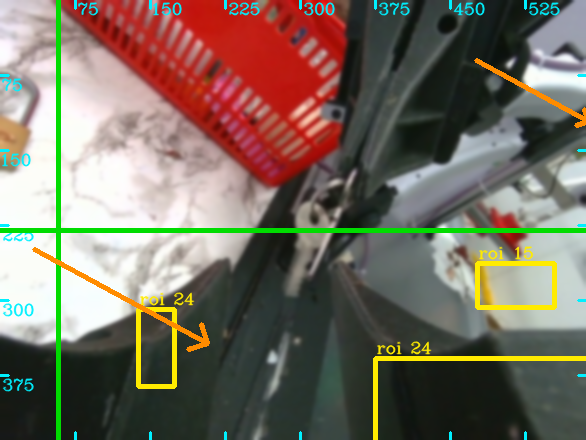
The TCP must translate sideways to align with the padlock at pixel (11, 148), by 9.4 in to the left.
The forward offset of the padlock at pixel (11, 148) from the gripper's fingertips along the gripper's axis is 6.6 in.
